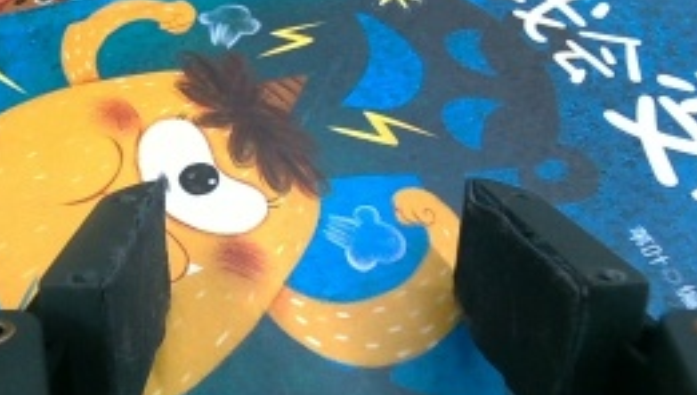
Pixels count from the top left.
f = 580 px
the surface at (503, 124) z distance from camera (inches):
5
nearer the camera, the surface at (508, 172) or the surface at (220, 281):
surface at (220, 281)
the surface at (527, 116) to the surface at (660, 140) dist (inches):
1
